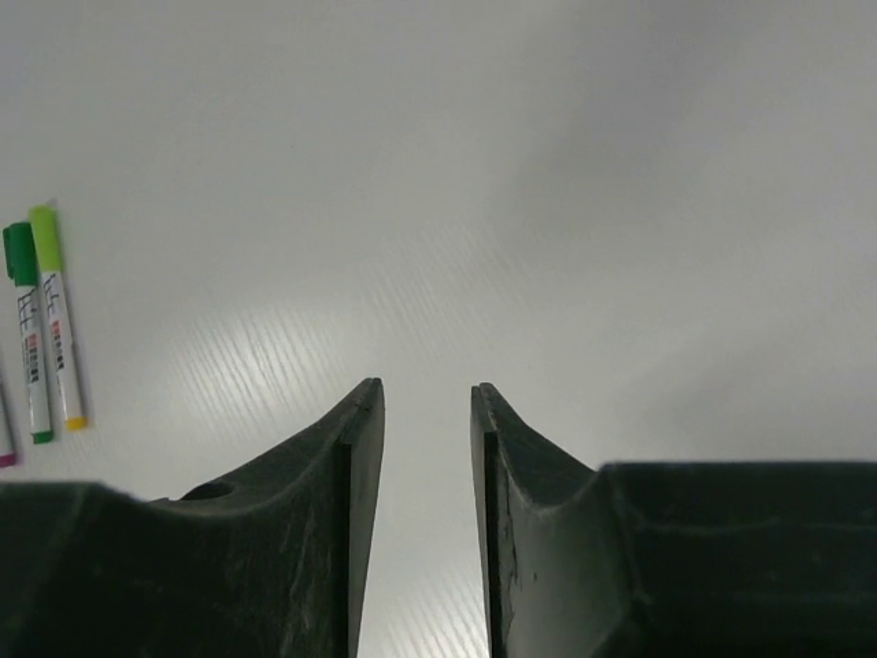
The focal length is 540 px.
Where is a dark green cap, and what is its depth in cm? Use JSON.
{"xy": [19, 247], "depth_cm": 33.6}
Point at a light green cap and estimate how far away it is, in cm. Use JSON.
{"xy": [44, 215], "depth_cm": 33.7}
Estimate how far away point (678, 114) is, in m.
0.246
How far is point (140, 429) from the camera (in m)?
0.320
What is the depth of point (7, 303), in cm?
34.9
